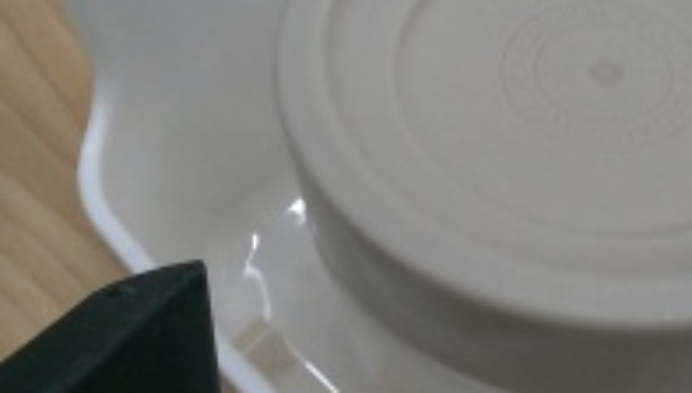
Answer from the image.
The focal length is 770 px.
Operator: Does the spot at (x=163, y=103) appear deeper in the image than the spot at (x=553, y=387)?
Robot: Yep
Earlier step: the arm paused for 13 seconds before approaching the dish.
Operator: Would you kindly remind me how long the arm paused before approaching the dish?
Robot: The arm paused for 13 seconds before approaching the dish.
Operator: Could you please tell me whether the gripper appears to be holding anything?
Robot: The visible part of the gripper does not appear to be holding anything.
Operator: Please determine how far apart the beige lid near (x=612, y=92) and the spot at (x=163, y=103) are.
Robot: Approximately 9.2 cm
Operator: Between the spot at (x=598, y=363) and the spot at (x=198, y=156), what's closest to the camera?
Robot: The spot at (x=598, y=363)
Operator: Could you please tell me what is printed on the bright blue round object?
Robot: The round object is beige, not blue.
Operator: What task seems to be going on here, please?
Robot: Possibly handling a round object in a dish
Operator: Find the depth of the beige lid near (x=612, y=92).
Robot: Approximately 9.2 cm
